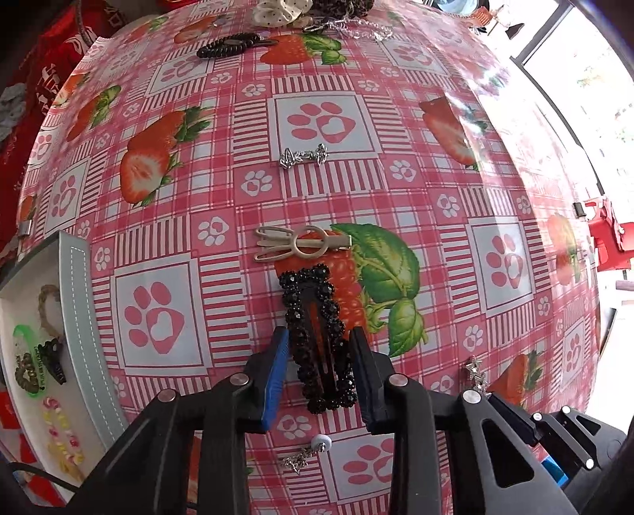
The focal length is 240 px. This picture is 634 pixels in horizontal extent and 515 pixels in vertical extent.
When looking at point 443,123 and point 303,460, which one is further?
point 443,123

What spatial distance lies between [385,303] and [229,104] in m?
0.19

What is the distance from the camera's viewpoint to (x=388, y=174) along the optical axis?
0.498ft

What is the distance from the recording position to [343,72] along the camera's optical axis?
165 millimetres

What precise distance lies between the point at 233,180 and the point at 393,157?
110mm

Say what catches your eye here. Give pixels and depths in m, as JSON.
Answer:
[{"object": "black beaded snap hair clip", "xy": [317, 341], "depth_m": 0.124}, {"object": "strawberry-patterned counter", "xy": [198, 198], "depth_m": 0.138}]

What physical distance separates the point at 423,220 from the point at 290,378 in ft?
0.42

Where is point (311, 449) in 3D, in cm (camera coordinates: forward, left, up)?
(12.0, 0.5, -10.8)

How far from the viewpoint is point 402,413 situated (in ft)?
0.20

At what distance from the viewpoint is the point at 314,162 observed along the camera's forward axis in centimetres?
14.8

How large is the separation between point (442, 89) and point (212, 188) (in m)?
0.24

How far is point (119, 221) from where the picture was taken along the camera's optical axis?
131 millimetres

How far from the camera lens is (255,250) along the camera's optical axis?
137 millimetres

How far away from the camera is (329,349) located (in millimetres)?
122

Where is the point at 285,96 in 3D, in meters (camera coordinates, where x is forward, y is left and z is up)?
(0.155, 0.027, 0.137)

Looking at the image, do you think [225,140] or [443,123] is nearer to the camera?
[225,140]

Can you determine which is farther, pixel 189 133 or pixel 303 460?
pixel 189 133

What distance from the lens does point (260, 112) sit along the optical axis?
15.1 cm
